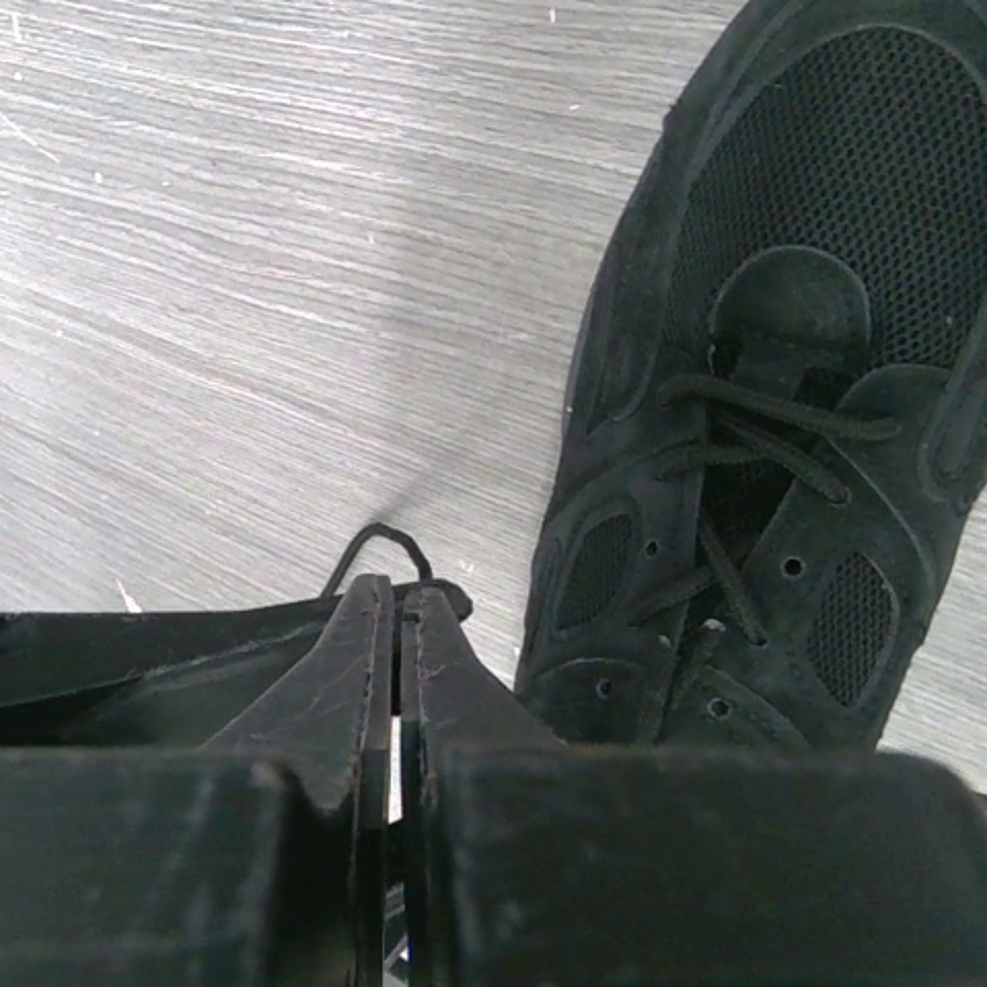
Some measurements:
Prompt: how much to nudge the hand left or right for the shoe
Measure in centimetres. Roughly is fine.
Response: right by 8 centimeters

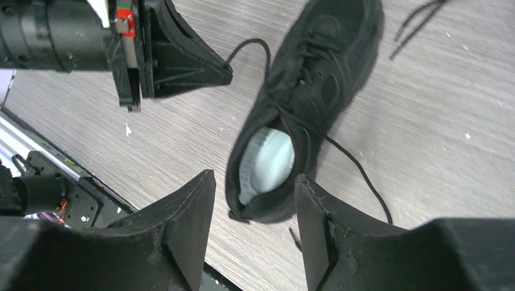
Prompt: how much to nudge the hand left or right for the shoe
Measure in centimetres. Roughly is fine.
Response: right by 6 centimeters

